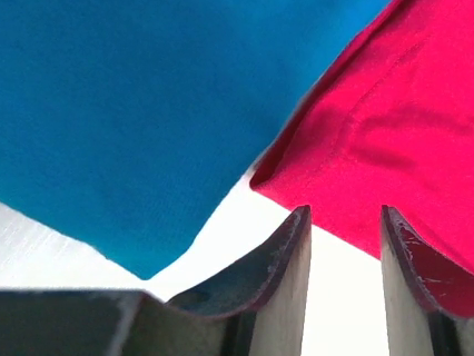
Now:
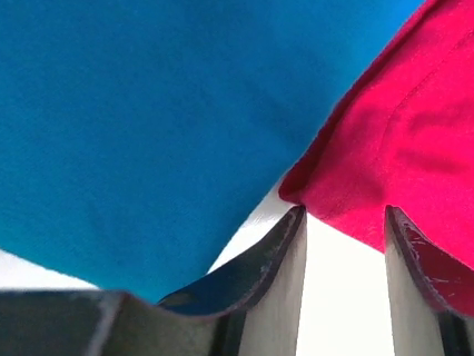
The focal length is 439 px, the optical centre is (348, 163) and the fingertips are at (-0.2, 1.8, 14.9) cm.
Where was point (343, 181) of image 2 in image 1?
[305, 172]
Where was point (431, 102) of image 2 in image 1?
[378, 107]
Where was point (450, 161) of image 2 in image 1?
[396, 158]
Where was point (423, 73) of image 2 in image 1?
[371, 83]
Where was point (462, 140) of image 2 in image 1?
[406, 140]
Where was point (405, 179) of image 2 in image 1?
[358, 172]
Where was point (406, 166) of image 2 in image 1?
[359, 161]
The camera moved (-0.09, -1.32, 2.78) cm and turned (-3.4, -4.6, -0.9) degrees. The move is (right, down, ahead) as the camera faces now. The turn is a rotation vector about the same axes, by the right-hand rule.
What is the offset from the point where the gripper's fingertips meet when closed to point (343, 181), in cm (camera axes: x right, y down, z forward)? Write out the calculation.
Match in image 1: (305, 172)
Lens distortion: small
With the camera's turn undone = (305, 172) rotated by (3.4, 4.6, 0.9) degrees = (340, 146)
Parallax in y = 146 − 181 = -35 px
Pixels from centre = 146 − 163 = -17 px
Depth = (focal length × move down − pixels from centre × move ahead) / parallax = (439 × (-1.32) − (-17) × 2.78) / (-35) = (-579.48 − (-47.26)) / (-35) = -532.22 / (-35) = 15.2 cm
Right of the camera = (x − centre x) × depth / focal length = (343 − 348) × 15.2 / 439 = -0.2 cm
Down from the camera = (y − centre y) × depth / focal length = (181 − 163) × 15.2 / 439 = 0.6 cm
Offset = (right, down, depth) − fingertips = (-0.2, 0.6, 15.2) − (-0.2, 1.8, 14.9) = (0.0, -1.2, 0.3) cm
Would closing now pinch that exact spot? maybe
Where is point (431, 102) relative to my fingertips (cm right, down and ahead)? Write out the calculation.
Match in image 1: (378, 107)
Lens distortion: small
With the camera's turn undone = (378, 107) rotated by (3.4, 4.6, 0.9) degrees = (415, 80)
Parallax in y = 80 − 102 = -22 px
Pixels from centre = 80 − 163 = -83 px
Depth = (focal length × move down − pixels from centre × move ahead) / parallax = (439 × (-1.32) − (-83) × 2.78) / (-22) = (-579.48 − (-230.74)) / (-22) = -348.74 / (-22) = 15.9 cm
Right of the camera = (x − centre x) × depth / focal length = (431 − 348) × 15.9 / 439 = 3.0 cm
Down from the camera = (y − centre y) × depth / focal length = (102 − 163) × 15.9 / 439 = -2.2 cm
Offset = (right, down, depth) − fingertips = (3.0, -2.2, 15.9) − (-0.2, 1.8, 14.9) = (3.2, -4.0, 1.0) cm
Would closing now pinch that exact spot? no
